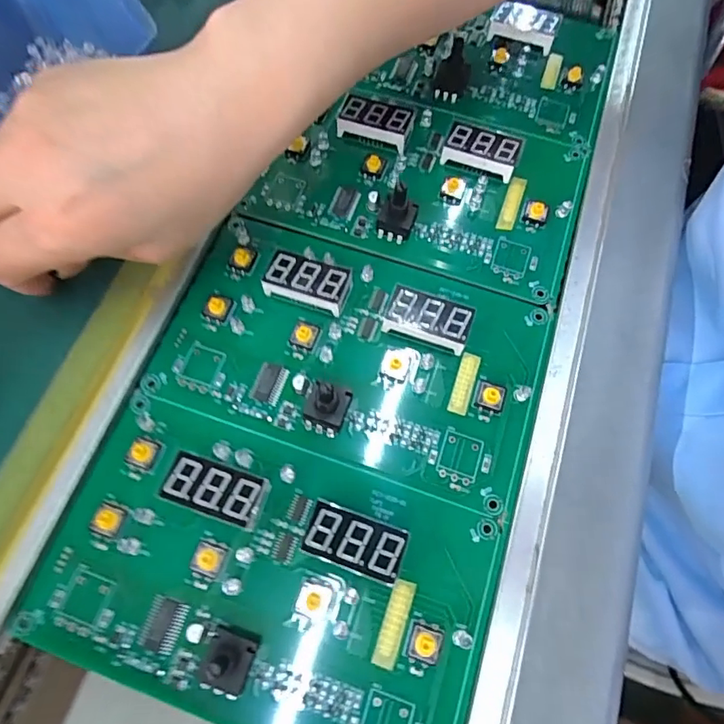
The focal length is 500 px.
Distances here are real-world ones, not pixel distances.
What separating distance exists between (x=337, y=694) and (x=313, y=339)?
13.9 centimetres

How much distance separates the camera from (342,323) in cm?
23.4

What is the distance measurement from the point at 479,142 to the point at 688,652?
1.111 feet

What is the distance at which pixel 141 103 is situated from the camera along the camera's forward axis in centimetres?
17.6

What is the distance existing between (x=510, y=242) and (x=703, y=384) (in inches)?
4.46

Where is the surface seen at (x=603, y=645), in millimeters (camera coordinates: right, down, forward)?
(84, 98, 176)

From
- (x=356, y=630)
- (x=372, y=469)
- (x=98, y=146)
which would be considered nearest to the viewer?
(x=98, y=146)

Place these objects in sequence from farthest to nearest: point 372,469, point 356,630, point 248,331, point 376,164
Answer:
point 376,164, point 248,331, point 372,469, point 356,630

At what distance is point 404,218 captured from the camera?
244 mm

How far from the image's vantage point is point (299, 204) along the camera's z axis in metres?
0.260

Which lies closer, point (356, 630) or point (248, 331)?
point (356, 630)

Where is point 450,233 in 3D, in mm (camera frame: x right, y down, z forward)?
(45, -65, 253)

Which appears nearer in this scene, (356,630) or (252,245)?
(356,630)

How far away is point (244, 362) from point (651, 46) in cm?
28.6

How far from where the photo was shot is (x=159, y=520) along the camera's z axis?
0.663 feet

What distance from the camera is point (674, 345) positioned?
0.256 metres

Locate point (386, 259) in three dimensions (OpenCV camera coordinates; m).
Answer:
(0.012, -0.051, 0.249)

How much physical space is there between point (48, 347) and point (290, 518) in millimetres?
129

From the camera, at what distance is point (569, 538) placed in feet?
0.638

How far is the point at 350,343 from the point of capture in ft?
0.756

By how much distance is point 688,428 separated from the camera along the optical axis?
9.04 inches

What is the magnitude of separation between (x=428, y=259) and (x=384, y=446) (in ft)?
0.317

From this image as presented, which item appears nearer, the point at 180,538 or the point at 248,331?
the point at 180,538
